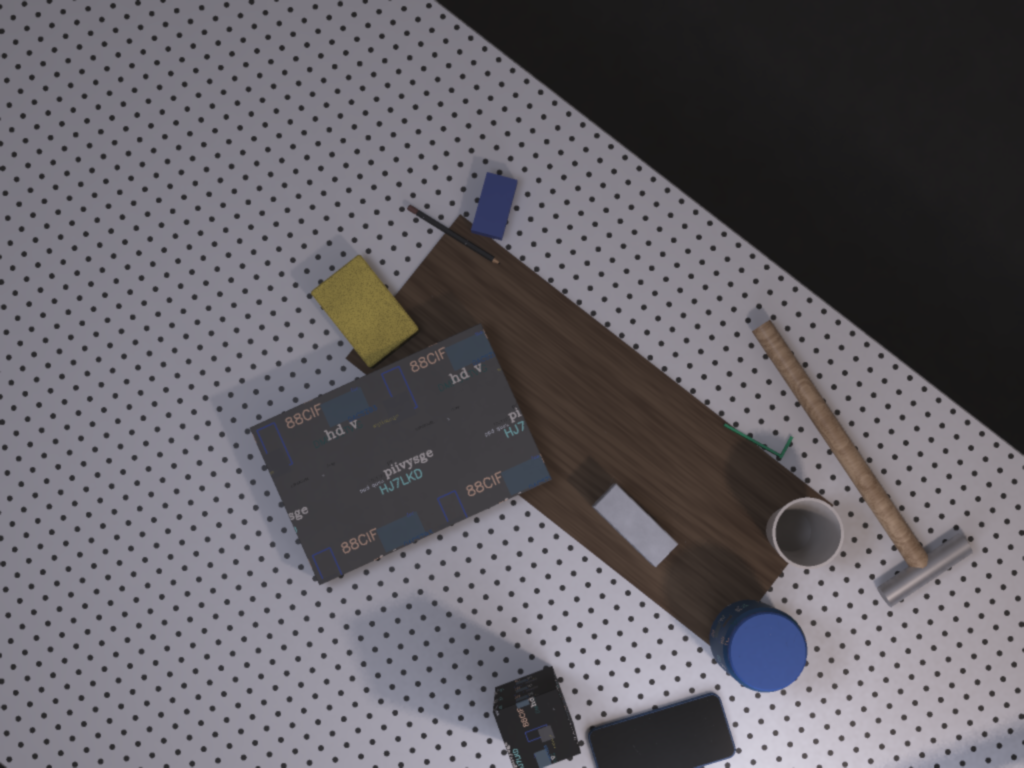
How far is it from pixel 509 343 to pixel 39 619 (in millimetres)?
615

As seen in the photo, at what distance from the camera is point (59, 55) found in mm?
1831

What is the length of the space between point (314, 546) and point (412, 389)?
203 millimetres

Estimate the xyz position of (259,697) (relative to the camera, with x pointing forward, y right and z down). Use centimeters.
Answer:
(178.2, -28.4, 35.2)

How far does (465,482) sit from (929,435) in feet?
1.74

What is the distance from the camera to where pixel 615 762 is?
1768 mm

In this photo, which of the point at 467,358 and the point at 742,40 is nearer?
the point at 467,358

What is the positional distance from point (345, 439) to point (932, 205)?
47.20 inches

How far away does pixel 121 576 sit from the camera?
179.1 cm

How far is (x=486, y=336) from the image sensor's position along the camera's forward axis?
1.75 meters

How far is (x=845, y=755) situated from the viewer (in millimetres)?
1776

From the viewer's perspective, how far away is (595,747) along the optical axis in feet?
5.80

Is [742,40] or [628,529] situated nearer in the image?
[628,529]

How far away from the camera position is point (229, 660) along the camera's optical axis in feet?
5.86

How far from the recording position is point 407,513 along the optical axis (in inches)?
68.59

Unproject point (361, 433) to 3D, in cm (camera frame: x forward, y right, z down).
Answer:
(174.8, -16.6, 5.5)
